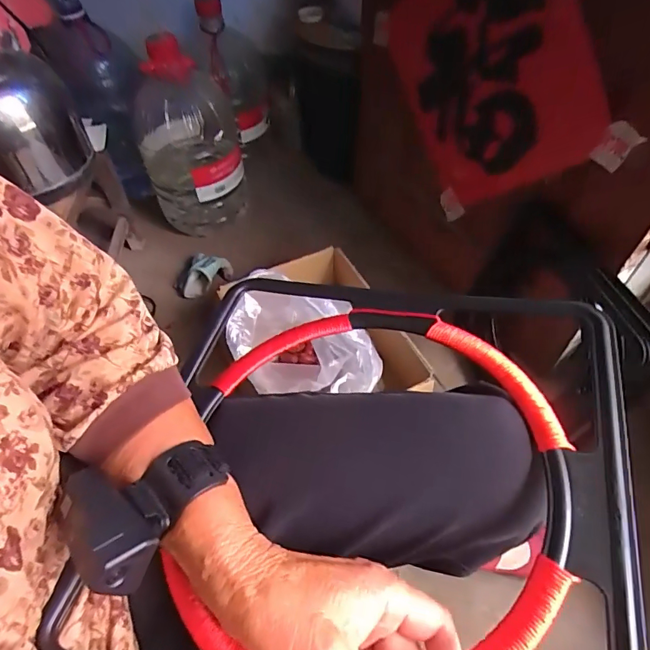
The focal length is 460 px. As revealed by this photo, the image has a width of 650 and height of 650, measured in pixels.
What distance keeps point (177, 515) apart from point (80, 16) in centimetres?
115.7

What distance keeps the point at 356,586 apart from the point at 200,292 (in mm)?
919

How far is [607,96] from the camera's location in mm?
749

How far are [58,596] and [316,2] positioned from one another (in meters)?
1.278

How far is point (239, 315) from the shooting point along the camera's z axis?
2.330ft

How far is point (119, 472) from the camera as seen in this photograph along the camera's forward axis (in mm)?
283

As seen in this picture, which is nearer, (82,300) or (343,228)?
(82,300)

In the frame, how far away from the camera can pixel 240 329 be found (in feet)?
2.331

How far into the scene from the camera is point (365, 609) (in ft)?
0.796

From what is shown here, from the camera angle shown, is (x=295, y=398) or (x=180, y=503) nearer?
(x=180, y=503)

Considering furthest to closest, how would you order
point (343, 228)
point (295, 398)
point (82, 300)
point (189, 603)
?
point (343, 228)
point (295, 398)
point (82, 300)
point (189, 603)

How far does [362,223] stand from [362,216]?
0.025 meters

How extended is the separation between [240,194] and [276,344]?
1.004 meters

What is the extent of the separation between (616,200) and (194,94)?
825 mm

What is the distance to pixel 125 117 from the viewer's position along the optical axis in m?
1.121

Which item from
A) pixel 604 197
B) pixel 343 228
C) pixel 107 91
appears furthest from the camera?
pixel 343 228

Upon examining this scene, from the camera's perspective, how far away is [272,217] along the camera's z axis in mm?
1358

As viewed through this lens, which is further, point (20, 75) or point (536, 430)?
point (20, 75)

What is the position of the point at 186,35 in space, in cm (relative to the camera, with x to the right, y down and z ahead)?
(-36.8, -77.1, 121.5)

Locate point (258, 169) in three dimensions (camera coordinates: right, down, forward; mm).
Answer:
(-196, -458, 1348)

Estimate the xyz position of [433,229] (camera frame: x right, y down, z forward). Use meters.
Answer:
(0.256, -0.226, 1.078)

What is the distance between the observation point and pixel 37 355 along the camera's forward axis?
30.9cm

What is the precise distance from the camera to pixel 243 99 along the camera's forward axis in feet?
3.989
